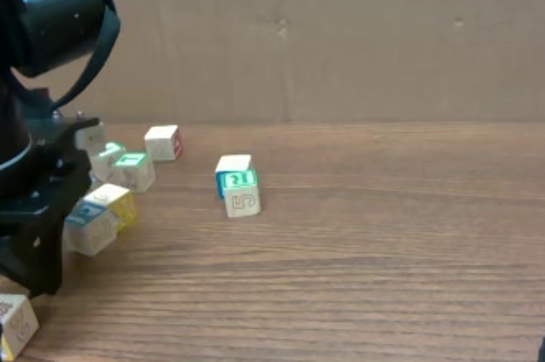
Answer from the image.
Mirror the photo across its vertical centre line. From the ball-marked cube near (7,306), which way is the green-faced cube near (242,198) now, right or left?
Left
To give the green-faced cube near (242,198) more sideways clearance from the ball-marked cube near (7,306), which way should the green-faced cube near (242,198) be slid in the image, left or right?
Right
